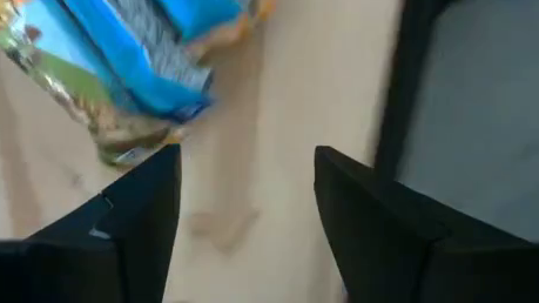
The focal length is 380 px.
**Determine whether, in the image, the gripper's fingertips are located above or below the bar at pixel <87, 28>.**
below

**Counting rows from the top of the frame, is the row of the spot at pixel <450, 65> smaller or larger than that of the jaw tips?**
smaller

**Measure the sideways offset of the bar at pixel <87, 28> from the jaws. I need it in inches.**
left: 2.3

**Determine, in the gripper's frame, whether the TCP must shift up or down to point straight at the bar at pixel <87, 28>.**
up

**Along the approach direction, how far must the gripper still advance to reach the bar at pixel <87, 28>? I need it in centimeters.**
4.5

